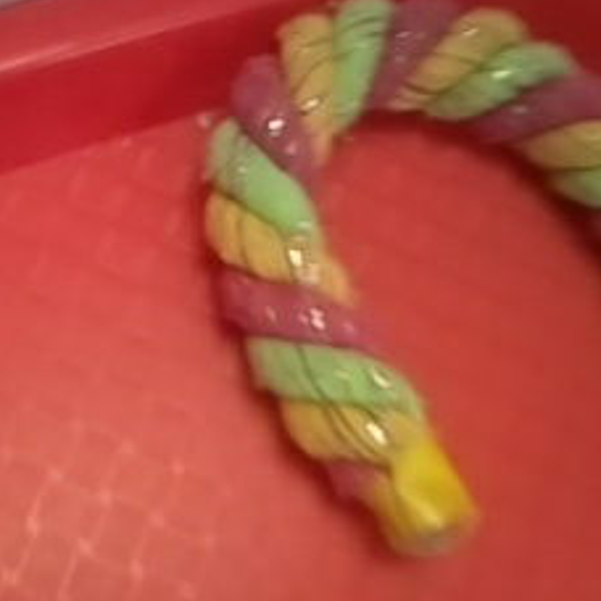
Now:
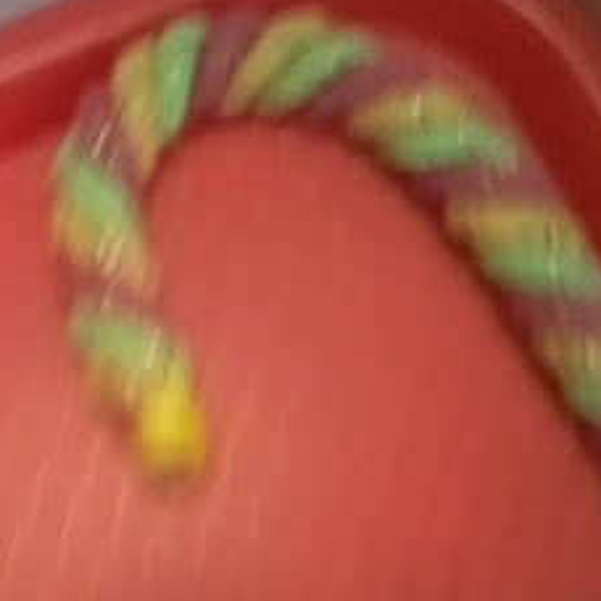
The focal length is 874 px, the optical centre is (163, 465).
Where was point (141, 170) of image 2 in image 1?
[315, 160]
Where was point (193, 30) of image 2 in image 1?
[380, 6]
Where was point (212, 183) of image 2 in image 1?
[364, 198]
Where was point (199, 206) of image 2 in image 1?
[348, 224]
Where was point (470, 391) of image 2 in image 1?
out of view
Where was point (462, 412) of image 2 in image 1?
out of view
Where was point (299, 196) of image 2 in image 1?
[462, 226]
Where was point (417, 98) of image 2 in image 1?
out of view
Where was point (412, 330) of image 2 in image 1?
[585, 398]
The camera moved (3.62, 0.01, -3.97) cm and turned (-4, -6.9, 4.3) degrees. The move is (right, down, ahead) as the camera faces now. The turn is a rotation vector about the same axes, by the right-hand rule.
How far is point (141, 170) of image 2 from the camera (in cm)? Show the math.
Match in image 1: (315, 160)
Lens distortion: small
With the camera's turn undone = (315, 160) rotated by (4, 6.9, -4.3) degrees = (405, 65)
Parallax in x = 405 − 141 = 264 px
Pixels from centre = 405 − 163 = 242 px
Depth = (focal length × move right − pixels from centre × move ahead) / parallax = (874 × 3.62 − 242 × (-3.97)) / 264 = (3163.88 − (-960.74)) / 264 = 4124.62 / 264 = 15.6 cm
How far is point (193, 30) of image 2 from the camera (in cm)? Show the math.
Match in image 1: (380, 6)
Lens distortion: too large to triangulate
Depth by eye ≈ 15.6 cm
